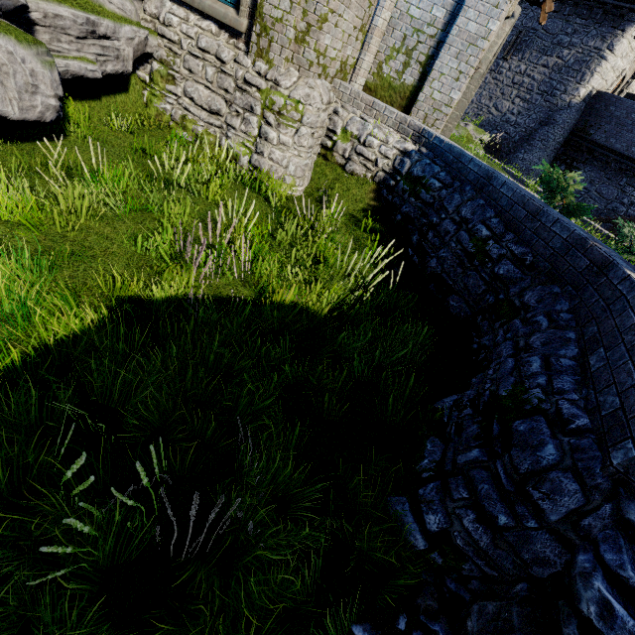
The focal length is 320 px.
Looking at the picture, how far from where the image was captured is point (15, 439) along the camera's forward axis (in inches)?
96.3

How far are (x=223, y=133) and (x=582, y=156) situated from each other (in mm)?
27309

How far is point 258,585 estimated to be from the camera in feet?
7.98

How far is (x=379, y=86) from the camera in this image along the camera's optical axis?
30.8ft

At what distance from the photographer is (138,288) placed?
4.35 meters

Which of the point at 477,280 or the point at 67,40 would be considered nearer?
the point at 477,280

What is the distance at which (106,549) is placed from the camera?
2.28 m

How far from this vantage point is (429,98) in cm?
891

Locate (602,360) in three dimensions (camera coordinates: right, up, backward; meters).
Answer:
(2.84, -0.43, -3.16)

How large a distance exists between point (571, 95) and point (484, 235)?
25623mm

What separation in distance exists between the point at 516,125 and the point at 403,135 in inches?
918

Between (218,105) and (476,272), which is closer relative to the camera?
(476,272)

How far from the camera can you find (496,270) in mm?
5387

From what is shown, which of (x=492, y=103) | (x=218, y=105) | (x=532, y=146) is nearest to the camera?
(x=218, y=105)

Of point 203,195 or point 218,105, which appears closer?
point 203,195

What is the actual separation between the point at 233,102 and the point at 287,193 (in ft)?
8.14

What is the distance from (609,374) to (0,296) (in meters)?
6.31

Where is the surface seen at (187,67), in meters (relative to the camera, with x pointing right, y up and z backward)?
(-3.20, 6.12, -7.79)

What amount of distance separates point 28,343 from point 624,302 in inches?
252

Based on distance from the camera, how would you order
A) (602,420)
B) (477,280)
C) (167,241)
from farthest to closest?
(477,280)
(167,241)
(602,420)

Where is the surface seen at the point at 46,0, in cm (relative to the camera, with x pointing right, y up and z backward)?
(-478, 559, -560)

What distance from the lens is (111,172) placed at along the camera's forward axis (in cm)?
613

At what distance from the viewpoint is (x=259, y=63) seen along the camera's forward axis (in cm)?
738
